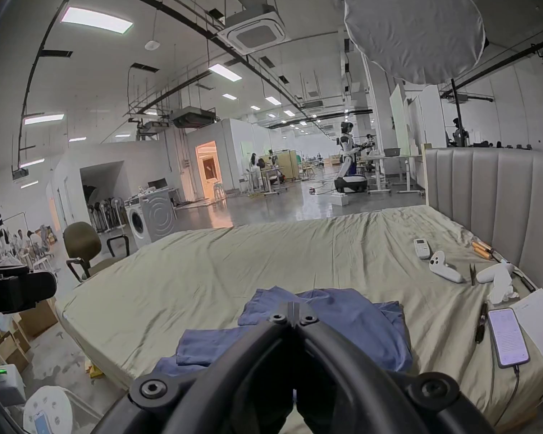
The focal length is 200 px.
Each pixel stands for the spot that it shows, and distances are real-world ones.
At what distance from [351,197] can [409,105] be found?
2.32 m

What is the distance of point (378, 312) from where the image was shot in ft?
1.23

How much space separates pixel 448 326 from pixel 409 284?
18.2cm

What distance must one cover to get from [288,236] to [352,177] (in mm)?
3489

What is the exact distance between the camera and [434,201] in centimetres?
88.4

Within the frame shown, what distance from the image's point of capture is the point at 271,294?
1.868 feet

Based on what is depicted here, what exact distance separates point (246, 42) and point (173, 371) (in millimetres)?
4206

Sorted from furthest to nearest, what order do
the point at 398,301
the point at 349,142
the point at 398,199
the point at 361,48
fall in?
1. the point at 349,142
2. the point at 398,199
3. the point at 361,48
4. the point at 398,301

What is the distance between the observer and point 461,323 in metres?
0.27

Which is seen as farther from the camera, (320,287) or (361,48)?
(361,48)

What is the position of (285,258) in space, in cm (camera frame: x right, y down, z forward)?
(5.4, 16.4, 78.6)

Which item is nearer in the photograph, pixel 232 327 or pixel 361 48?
pixel 232 327

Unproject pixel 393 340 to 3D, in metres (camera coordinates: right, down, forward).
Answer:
(0.225, 0.237, 0.291)

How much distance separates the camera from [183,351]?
37.8 cm

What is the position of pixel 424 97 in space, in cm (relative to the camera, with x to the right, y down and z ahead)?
(226.9, -185.7, 215.2)

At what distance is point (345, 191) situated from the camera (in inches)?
160.04

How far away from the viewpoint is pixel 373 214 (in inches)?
42.45

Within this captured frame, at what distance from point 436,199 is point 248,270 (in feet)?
3.37

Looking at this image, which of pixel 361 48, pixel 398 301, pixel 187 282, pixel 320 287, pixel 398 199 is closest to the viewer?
pixel 398 301

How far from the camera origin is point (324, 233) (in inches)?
37.65

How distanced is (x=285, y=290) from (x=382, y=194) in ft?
11.95

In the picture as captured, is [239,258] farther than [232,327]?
Yes

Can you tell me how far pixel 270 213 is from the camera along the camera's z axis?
390.5 cm
